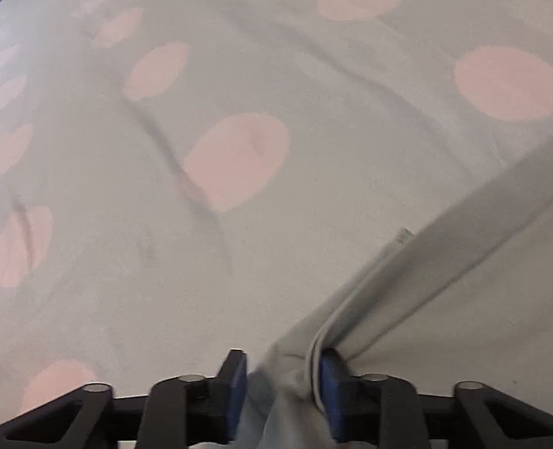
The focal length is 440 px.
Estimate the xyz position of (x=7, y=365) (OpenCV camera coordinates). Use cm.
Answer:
(-18.1, 9.1, 24.1)

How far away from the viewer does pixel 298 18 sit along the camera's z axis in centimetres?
33.7

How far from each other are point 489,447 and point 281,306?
145mm

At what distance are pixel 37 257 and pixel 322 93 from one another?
231 mm

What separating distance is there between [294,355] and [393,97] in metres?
0.17

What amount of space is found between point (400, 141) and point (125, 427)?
20.4cm

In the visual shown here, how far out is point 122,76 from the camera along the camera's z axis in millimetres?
375

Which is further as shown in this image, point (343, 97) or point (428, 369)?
point (343, 97)

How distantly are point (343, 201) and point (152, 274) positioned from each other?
0.372 feet

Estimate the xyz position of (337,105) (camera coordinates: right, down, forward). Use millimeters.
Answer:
(38, -75, 266)

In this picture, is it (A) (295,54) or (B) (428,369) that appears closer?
(B) (428,369)

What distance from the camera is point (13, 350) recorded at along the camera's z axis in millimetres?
245

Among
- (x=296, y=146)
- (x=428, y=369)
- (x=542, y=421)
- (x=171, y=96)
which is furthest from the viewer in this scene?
(x=171, y=96)

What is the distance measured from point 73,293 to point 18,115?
0.29 metres

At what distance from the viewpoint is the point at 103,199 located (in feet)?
0.95

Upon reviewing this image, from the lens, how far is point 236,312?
212mm

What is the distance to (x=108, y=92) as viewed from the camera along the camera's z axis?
36.8 cm

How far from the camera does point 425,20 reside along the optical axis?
292 mm

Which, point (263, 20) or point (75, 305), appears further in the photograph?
point (263, 20)

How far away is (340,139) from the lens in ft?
0.82

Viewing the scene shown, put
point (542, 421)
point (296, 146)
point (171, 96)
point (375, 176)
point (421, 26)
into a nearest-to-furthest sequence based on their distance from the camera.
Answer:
1. point (542, 421)
2. point (375, 176)
3. point (296, 146)
4. point (421, 26)
5. point (171, 96)

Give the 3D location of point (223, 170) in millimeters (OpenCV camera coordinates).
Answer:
(-32, -33, 266)

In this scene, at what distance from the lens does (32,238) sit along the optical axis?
0.30 meters
